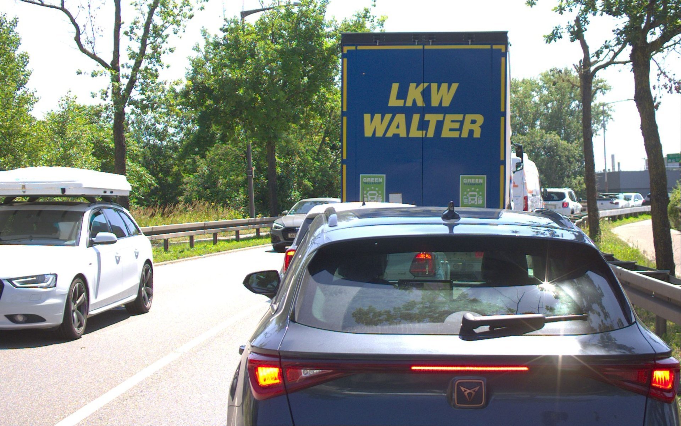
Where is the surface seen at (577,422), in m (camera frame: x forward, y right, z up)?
(3.95, 0.78, -0.69)

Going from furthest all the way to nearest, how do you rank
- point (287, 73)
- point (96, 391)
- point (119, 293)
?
point (287, 73) → point (119, 293) → point (96, 391)

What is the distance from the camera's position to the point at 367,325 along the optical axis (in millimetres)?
4103

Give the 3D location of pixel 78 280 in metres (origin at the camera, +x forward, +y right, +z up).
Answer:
(12.82, -2.74, -0.76)

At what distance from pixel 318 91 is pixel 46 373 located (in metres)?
30.4

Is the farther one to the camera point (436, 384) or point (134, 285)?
point (134, 285)

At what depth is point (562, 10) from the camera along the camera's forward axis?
15.5 m

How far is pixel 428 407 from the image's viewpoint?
12.8ft

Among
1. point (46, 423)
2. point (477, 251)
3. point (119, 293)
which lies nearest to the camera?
point (477, 251)

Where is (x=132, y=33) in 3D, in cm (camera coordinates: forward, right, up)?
(2860, -485, 410)

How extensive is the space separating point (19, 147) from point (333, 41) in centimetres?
1316

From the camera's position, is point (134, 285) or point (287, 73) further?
point (287, 73)

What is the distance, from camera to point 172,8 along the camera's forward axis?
28.5 meters

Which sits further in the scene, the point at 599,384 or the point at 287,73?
the point at 287,73

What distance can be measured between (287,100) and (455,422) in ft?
118

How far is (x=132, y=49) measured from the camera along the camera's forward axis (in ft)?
94.0

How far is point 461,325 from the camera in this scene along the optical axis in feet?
13.5

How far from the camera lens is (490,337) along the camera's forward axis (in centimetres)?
395

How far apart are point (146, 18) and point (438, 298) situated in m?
24.2

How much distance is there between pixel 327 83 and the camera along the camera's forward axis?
40378 millimetres

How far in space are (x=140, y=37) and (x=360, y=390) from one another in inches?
955

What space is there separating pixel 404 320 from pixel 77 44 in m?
24.7

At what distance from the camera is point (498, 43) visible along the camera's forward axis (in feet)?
60.6
